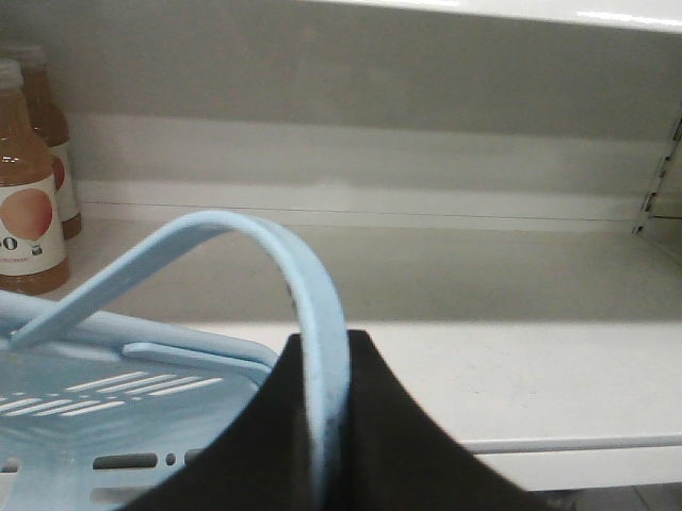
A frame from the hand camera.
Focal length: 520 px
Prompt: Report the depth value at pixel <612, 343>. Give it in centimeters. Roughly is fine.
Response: It's roughly 49 cm from the lens.

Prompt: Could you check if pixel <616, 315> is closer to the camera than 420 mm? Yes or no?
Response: No.

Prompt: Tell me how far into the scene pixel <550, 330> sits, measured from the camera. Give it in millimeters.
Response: Somewhere near 497 mm.

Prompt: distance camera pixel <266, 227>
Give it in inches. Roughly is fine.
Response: Around 5 in.

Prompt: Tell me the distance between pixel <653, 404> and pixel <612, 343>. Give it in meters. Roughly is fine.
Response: About 0.08 m, straight-line.

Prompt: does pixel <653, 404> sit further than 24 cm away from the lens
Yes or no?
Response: Yes.

